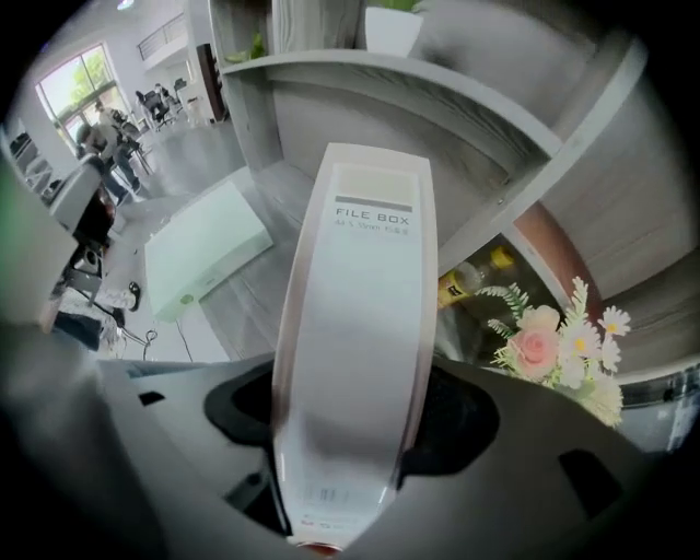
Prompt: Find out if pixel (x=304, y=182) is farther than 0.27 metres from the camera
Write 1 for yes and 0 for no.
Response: 1

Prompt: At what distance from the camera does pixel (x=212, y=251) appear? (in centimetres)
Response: It's 29.4 centimetres away.

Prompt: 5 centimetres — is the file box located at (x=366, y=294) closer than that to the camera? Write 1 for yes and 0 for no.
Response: 0

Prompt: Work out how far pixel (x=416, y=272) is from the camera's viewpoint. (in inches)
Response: 3.0 inches from the camera.

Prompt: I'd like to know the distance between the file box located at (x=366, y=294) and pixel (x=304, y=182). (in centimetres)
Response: Around 52.9 centimetres.

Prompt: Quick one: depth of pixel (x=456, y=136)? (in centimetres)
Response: It's roughly 15.9 centimetres from the lens.

